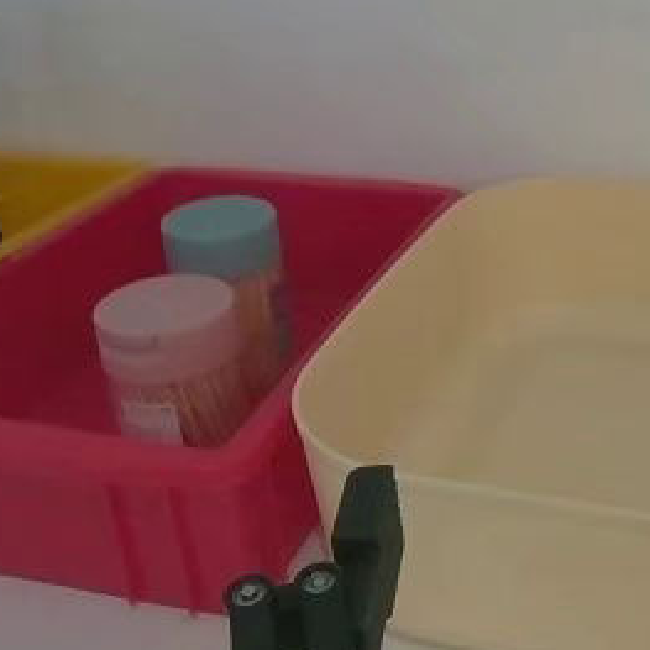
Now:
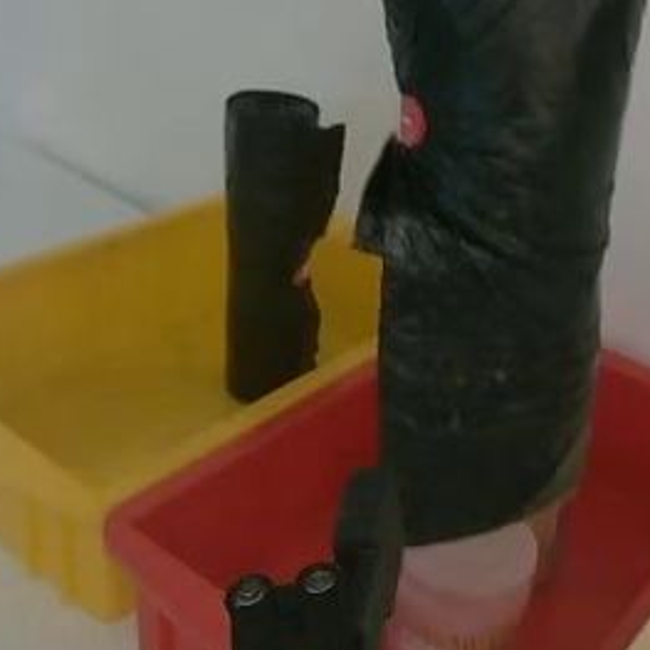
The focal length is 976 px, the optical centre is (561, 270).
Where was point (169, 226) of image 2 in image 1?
out of view
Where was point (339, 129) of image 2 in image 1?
out of view
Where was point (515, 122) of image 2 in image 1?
moved
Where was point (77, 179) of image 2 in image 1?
out of view
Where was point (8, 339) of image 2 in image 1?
out of view
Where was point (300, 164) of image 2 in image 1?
out of view
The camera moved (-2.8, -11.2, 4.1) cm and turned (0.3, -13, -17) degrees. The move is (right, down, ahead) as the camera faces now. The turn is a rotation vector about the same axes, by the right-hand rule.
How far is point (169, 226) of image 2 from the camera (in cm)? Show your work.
In image 1: out of view, so can't triangulate
Depth ≈ 54.0 cm
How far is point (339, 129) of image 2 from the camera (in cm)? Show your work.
In image 1: out of view, so can't triangulate
Depth ≈ 45.5 cm
